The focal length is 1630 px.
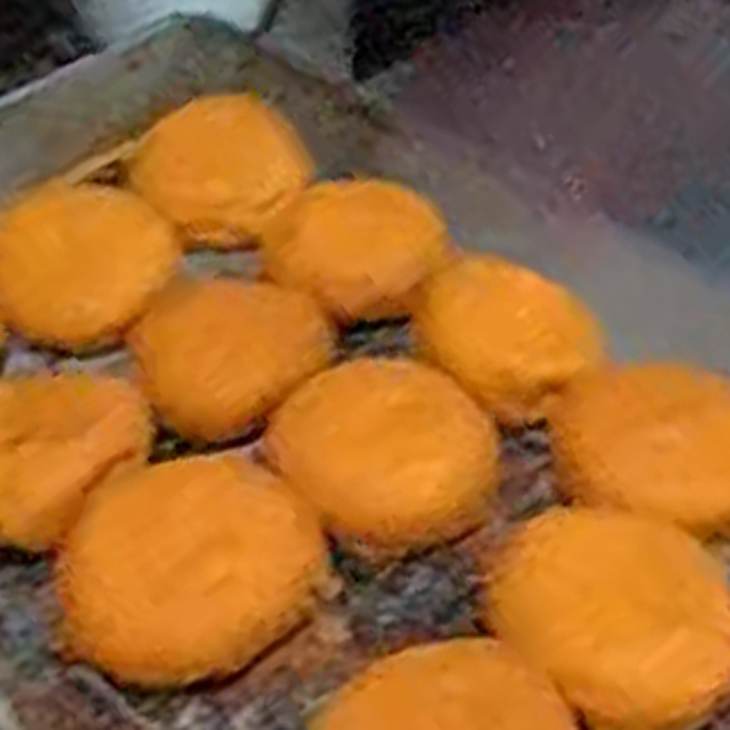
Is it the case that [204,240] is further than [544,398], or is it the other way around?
[204,240]

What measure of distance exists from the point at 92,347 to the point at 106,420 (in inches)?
4.33

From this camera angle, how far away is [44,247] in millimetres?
839

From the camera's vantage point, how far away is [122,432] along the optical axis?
2.420 ft

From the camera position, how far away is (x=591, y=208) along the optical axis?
1.45m

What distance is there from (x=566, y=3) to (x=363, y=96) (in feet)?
0.66

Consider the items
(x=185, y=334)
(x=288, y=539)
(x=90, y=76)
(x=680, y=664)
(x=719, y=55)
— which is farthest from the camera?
(x=719, y=55)

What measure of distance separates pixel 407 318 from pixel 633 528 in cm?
20.1

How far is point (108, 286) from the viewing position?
0.84 m

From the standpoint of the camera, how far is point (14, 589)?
2.345 feet

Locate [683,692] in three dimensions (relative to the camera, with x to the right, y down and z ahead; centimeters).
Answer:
(12.3, 12.6, 65.4)

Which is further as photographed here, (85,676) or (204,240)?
(204,240)

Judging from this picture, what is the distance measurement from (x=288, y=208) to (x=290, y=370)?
112 mm

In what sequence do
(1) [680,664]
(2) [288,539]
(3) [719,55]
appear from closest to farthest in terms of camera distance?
1. (1) [680,664]
2. (2) [288,539]
3. (3) [719,55]

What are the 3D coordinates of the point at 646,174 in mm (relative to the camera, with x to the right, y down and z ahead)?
(246, -167, 1440)

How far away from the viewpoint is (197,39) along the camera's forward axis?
93.9 centimetres

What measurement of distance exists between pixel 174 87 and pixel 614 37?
0.62 m

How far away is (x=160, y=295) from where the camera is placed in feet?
2.76

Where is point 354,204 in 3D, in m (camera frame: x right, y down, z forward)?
(-0.005, -0.086, 0.869)

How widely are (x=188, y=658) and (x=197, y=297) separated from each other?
22.1 centimetres

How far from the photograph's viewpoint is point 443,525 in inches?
28.87

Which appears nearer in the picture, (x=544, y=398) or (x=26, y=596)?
(x=26, y=596)

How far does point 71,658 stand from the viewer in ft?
2.27
